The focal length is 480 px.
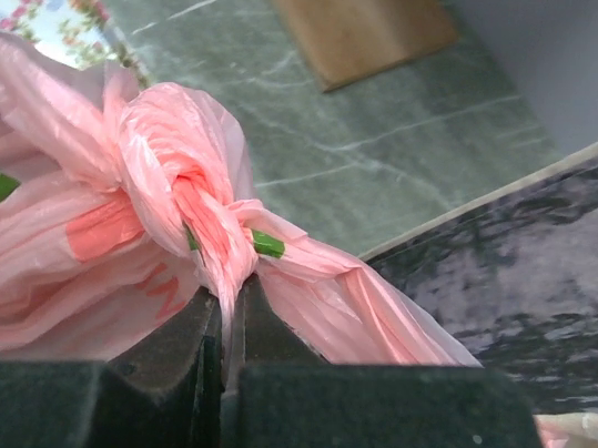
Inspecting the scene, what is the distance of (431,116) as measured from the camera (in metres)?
0.569

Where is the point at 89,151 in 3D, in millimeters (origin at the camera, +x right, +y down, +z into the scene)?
(-56, -19, 123)

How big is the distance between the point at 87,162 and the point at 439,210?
0.461 meters

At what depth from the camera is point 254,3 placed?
1.639 ft

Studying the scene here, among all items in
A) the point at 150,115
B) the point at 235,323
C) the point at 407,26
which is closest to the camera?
the point at 235,323

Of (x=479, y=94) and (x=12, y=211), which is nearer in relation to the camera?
(x=12, y=211)

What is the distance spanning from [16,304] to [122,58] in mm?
323

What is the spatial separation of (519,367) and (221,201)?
15.2 centimetres

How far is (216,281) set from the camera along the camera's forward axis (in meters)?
0.119

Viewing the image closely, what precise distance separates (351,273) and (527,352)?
0.377ft

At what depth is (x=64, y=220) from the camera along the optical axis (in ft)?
0.427

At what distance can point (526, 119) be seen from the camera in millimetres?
647

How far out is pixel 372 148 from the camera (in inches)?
20.35

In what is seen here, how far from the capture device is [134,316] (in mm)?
157

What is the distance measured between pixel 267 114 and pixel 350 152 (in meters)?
0.095

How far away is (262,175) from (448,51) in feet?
1.068

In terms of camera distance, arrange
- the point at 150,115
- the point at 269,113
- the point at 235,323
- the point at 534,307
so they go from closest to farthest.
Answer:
the point at 235,323 < the point at 150,115 < the point at 534,307 < the point at 269,113

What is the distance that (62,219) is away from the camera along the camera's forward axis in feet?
0.427

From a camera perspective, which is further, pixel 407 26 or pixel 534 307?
pixel 407 26

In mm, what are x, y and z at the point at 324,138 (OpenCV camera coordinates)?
(24, -87, 492)

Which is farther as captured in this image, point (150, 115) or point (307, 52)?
point (307, 52)

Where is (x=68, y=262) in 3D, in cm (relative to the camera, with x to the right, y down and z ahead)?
(-6.5, 1.1, 12.9)

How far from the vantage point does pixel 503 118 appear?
0.627m
